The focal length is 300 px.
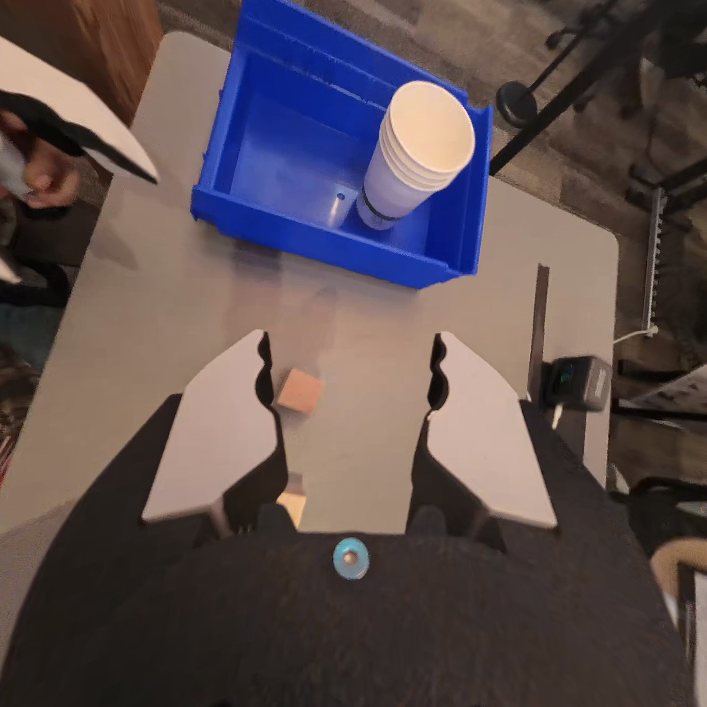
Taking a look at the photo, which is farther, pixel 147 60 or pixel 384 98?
pixel 147 60

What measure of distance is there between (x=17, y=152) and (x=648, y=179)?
2710mm

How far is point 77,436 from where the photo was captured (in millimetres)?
286

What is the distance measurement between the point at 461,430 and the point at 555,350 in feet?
1.635

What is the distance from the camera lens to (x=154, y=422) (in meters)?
0.079

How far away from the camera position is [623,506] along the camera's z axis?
998 mm

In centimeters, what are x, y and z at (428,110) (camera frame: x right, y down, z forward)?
(7.0, -22.8, 27.8)

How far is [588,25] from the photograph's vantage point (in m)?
1.194

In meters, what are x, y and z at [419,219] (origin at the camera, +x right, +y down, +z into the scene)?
(0.094, -0.191, 0.422)

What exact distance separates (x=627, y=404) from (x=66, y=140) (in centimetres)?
200.9

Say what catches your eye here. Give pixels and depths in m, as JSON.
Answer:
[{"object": "blue bin", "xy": [291, 245], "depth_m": 0.334}]

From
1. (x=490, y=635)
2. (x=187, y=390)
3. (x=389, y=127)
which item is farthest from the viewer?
(x=389, y=127)

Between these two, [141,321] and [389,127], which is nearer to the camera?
[389,127]

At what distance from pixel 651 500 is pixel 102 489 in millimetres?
1389

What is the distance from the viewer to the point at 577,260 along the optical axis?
20.15 inches

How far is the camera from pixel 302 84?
13.72 inches

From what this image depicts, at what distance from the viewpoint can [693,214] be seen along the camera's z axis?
192.8cm

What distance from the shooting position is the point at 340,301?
0.378 m
